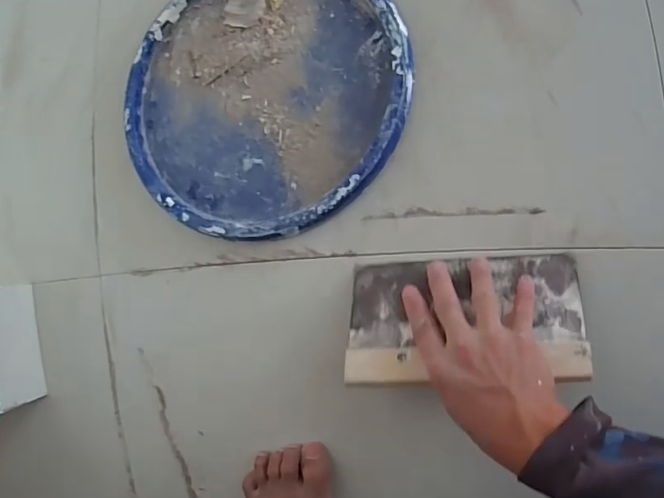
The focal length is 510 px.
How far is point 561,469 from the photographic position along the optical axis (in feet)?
0.958

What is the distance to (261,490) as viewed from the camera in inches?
19.20

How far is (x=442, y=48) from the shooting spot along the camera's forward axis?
0.439 meters

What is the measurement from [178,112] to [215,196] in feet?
0.351

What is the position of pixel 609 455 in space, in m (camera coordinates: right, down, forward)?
(0.185, 0.131, 0.283)

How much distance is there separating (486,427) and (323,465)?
20.2 cm

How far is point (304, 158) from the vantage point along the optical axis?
474mm

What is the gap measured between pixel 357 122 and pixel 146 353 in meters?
0.334

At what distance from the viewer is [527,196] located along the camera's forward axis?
0.426 metres

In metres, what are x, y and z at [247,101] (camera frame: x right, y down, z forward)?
(-0.083, -0.147, 0.489)

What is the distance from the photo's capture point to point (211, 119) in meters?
0.503

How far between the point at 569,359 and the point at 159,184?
1.378 feet

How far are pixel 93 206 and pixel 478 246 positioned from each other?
1.401ft

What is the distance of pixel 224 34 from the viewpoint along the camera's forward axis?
491 mm

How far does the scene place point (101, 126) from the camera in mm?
551

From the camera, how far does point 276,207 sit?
1.595 ft

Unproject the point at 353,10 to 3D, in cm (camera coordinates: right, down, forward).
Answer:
(1.8, -23.3, 46.1)
